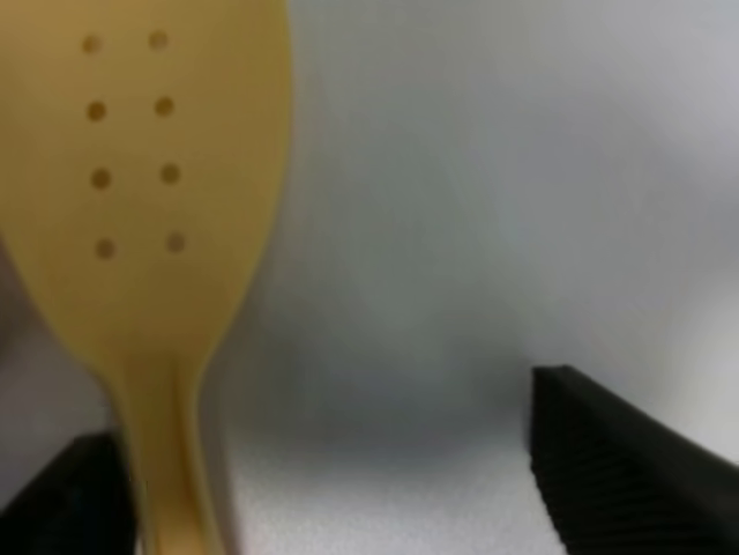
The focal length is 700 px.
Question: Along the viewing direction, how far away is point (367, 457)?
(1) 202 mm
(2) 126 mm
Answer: 2

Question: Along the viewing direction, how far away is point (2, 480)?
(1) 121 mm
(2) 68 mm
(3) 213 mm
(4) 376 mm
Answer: 1

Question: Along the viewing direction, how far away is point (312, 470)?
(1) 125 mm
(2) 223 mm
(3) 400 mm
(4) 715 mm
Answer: 1

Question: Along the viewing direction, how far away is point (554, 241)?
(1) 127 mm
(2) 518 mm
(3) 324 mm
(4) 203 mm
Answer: 1

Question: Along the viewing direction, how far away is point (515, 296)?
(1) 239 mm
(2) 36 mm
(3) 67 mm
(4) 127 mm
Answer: 4

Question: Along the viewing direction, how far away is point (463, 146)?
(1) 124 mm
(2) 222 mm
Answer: 1

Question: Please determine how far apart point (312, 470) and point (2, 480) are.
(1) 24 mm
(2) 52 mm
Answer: 2

